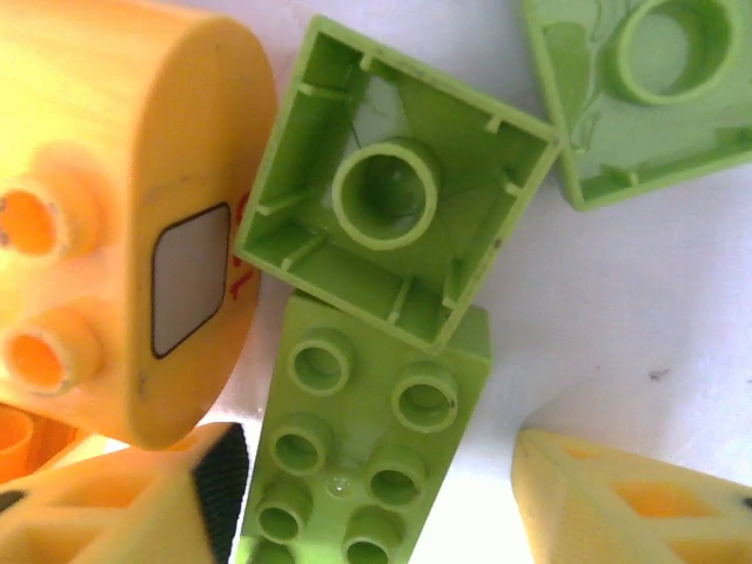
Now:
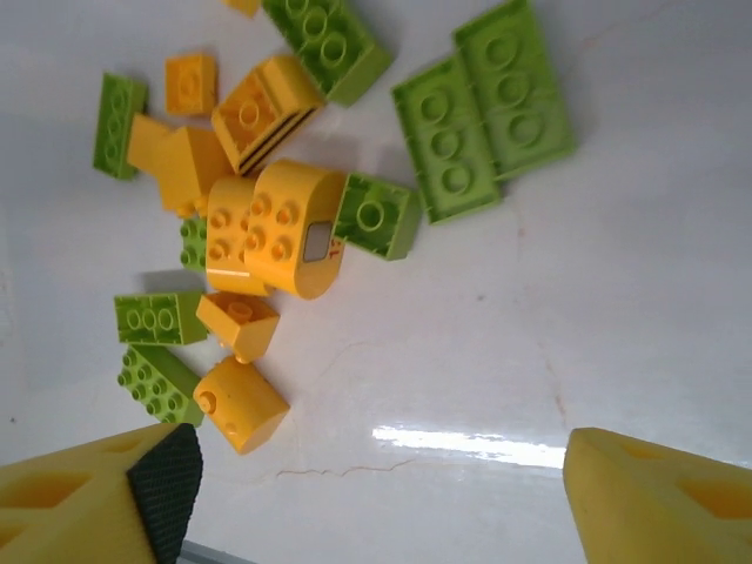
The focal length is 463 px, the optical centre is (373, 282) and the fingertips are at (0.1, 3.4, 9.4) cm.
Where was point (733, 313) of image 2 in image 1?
out of view
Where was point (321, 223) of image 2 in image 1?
[196, 217]
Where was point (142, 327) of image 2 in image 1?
out of view
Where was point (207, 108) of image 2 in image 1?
out of view
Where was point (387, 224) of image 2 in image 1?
[449, 230]
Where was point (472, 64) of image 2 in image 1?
out of view
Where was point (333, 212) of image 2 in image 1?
[238, 171]
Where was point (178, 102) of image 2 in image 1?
out of view
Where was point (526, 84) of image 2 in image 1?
out of view
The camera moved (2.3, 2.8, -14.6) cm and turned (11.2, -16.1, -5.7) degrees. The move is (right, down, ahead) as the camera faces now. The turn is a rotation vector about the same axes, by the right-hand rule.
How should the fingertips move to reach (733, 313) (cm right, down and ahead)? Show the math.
Match in image 1: out of view, so can't triangulate
Depth ~ 16.2 cm
Right of the camera ~ 12.8 cm
Down from the camera ~ 1.1 cm
From the fingertips = (right, down, depth) - fingertips = (12.8, 1.1, 16.2) - (0.1, 3.4, 9.4) = (12.7, -2.3, 6.8) cm
Between the fingers? no
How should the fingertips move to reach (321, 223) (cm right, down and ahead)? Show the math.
Match in image 1: (196, 217)
Lens distortion: small
Corrected for the turn = (196, 217) rotated by (-11.2, 16.1, 5.7) degrees = (337, 300)
Disparity in y = 300 - 223 = 77 px
Pixels from centre = 300 - 282 = 18 px
Depth = (focal length * move down - pixels from centre * move ahead) / disparity = (463 * 2.8 - 18 * (-14.6)) / 77 = (1296.4 - (-262.8)) / 77 = 1559.2 / 77 = 20.2 cm
Right of the camera = (x - centre x) * depth / focal length = (321 - 373) * 20.2 / 463 = -2.3 cm
Down from the camera = (y - centre y) * depth / focal length = (223 - 282) * 20.2 / 463 = -2.6 cm
From the fingertips = (right, down, depth) - fingertips = (-2.3, -2.6, 20.2) - (0.1, 3.4, 9.4) = (-2.4, -6.0, 10.8) cm
Between the fingers? no
